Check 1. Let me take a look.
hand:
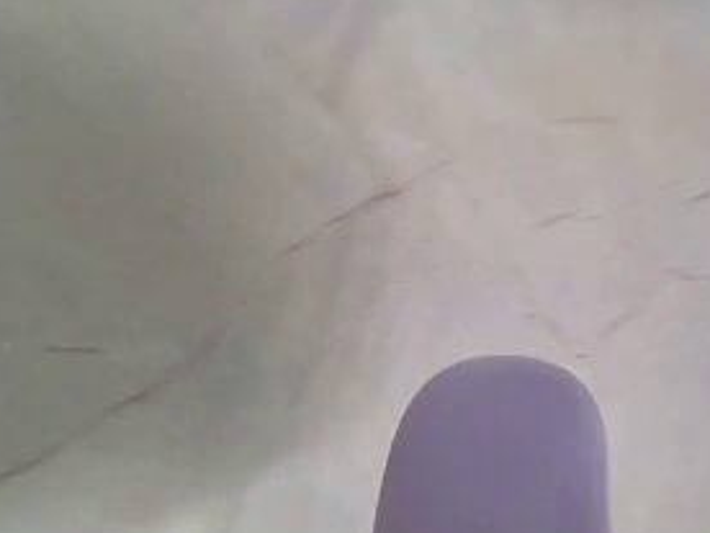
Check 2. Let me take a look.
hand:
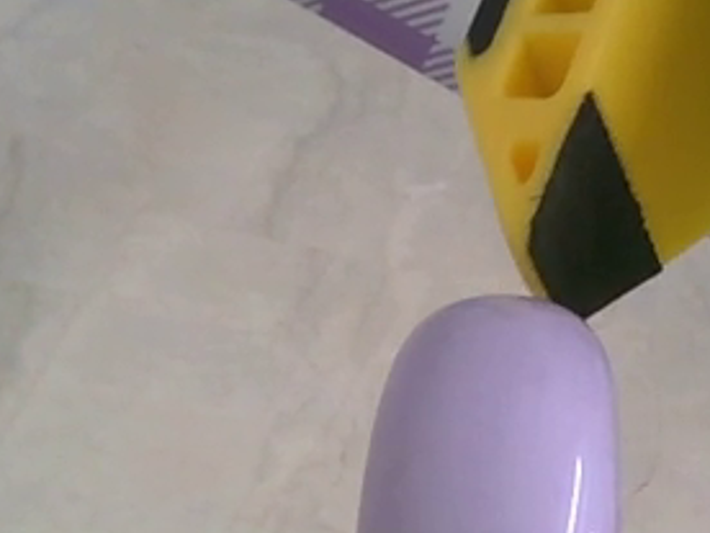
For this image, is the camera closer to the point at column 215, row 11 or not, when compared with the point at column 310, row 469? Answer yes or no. no
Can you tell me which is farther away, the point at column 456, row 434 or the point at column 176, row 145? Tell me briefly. The point at column 176, row 145 is more distant.
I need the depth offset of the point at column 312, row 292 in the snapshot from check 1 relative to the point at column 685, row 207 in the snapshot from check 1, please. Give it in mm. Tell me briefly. Depth difference is -68 mm.
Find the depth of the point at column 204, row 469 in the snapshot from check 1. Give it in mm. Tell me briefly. 131 mm or so.
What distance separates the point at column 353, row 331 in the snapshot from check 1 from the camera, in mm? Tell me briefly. Somewhere near 146 mm.
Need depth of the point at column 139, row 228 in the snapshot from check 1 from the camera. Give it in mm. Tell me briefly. Its depth is about 122 mm.
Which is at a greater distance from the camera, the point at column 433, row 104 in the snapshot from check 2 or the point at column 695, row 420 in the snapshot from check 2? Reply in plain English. The point at column 433, row 104 in the snapshot from check 2, by depth.
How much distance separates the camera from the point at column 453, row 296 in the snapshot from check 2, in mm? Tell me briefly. I'd say 522 mm.
